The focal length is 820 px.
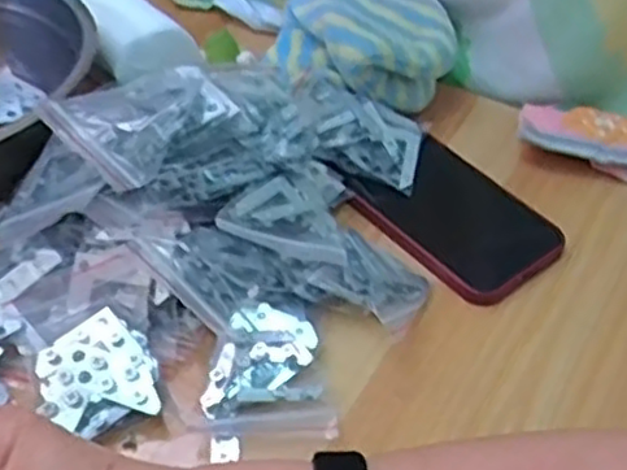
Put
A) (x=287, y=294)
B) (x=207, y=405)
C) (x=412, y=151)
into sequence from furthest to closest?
(x=412, y=151) → (x=287, y=294) → (x=207, y=405)

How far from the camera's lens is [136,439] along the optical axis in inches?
15.66

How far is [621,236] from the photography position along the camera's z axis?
0.48 m

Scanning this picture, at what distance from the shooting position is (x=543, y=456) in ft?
0.98

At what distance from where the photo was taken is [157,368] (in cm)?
41.4

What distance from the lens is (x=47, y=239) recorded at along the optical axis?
46.9 cm

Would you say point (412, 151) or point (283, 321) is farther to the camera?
point (412, 151)

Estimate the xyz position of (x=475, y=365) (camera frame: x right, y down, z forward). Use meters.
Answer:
(0.085, 0.068, 0.420)

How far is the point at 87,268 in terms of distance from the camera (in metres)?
0.44

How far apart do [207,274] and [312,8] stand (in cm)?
25.1

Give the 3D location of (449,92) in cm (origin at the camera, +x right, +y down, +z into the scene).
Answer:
(9.7, -10.0, 58.7)

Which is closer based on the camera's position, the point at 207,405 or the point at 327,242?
the point at 207,405

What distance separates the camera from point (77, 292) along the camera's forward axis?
1.449 ft

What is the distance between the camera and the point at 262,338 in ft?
1.35

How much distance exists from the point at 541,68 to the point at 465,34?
0.07 metres

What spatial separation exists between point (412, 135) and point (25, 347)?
0.833 ft

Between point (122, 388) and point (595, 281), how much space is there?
0.861ft

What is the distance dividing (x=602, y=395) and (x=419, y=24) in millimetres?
280

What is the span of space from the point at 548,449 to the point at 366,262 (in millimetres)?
168

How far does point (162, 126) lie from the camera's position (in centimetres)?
43.5

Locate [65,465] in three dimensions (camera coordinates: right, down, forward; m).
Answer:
(-0.083, 0.078, 0.281)

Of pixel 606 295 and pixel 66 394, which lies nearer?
pixel 66 394

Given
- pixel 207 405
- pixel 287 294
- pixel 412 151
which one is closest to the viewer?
pixel 207 405
